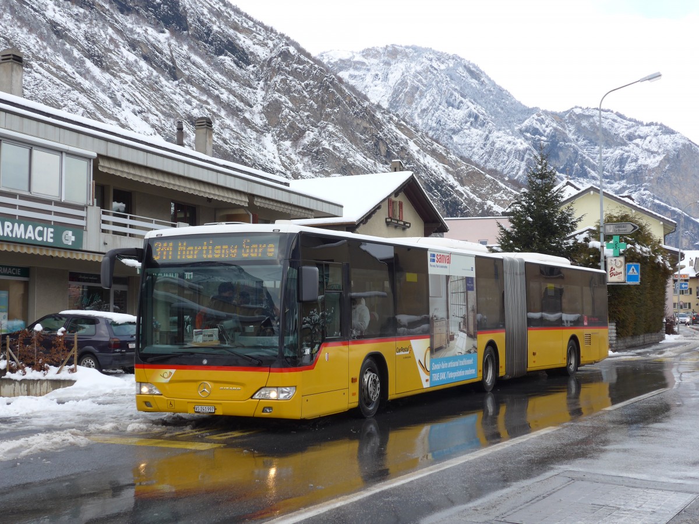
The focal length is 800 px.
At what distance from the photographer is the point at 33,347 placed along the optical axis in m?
15.8

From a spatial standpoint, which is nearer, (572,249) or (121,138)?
(121,138)

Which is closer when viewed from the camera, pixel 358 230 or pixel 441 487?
pixel 441 487

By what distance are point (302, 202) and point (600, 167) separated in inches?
545

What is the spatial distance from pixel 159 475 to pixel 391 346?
17.5ft

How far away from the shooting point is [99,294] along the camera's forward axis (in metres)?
26.1

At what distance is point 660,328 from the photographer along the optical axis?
4322cm

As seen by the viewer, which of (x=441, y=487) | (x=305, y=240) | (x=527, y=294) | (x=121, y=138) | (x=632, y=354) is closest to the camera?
(x=441, y=487)

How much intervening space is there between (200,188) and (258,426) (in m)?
17.1

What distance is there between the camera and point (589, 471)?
314 inches

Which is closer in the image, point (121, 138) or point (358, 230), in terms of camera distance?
point (121, 138)

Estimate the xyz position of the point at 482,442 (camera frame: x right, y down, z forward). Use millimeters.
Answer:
(1635, 2221, 9805)

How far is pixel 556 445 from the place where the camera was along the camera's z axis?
9555mm

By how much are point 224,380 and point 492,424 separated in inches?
155

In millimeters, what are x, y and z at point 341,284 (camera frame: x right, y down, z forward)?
(-112, 327, 11359)

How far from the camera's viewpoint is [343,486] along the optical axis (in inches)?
289

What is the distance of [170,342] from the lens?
10.7m

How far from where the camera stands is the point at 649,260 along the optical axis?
37219 millimetres

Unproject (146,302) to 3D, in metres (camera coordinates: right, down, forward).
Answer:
(-2.80, 0.56, 11.01)

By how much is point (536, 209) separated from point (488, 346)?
888 inches

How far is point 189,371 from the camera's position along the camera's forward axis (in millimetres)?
10523

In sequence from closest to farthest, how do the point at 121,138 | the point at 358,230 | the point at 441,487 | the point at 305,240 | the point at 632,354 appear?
the point at 441,487, the point at 305,240, the point at 121,138, the point at 632,354, the point at 358,230

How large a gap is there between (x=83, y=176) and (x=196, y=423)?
44.9 feet
